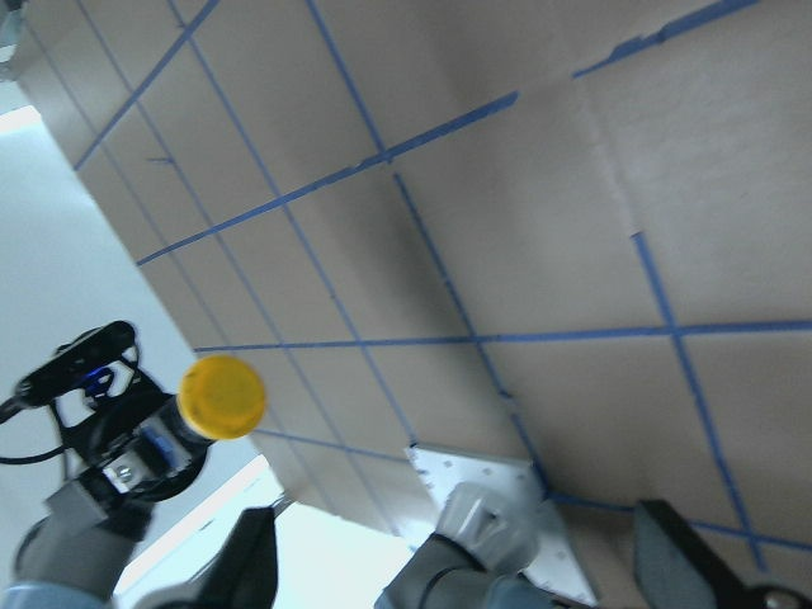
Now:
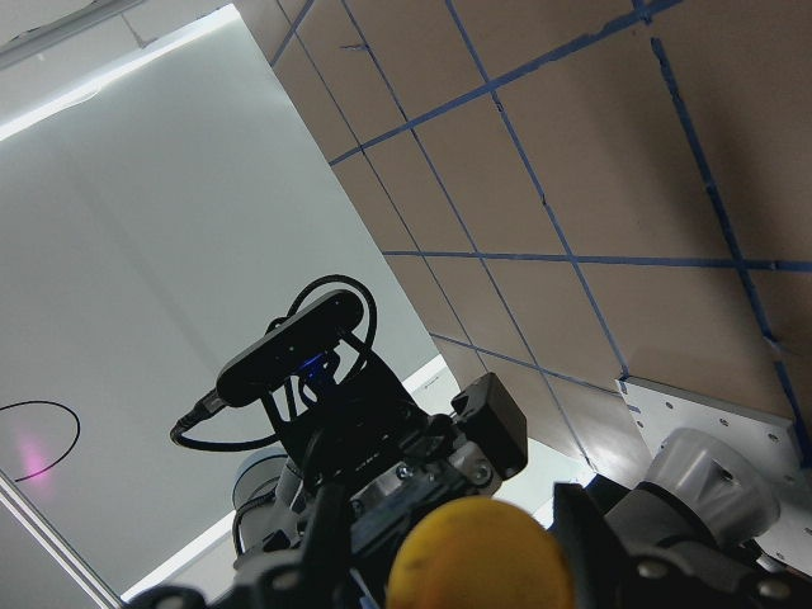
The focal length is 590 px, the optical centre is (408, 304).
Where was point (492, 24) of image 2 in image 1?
[279, 153]
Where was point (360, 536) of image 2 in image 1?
moved
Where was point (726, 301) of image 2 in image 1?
[472, 369]
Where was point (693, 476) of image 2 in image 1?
[470, 522]
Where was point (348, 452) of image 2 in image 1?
moved
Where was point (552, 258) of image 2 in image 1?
[344, 344]
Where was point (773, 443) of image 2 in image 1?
[522, 482]
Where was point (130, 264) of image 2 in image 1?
out of view
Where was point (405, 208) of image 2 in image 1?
[213, 305]
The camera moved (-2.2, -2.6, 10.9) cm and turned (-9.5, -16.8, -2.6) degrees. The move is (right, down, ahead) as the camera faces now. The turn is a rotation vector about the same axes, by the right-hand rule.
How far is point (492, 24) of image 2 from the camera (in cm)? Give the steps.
Same point in image 1: (279, 153)
Lens distortion: small
Corrected for the turn = (279, 153) rotated by (9.5, 16.8, 2.6) degrees = (462, 45)
Shift in x = 462 - 492 = -30 px
Pixels from centre = 462 - 408 = 54 px
Depth = (focal length * move right - pixels from centre * move ahead) / shift = (590 * (-2.2) - 54 * 10.9) / (-30) = (-1298 - 588.6) / (-30) = -1886.6 / (-30) = 62.9 cm
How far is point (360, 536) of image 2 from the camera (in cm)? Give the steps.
Same point in image 1: it moved, so can't triangulate
Depth by eye: about 17.5 cm
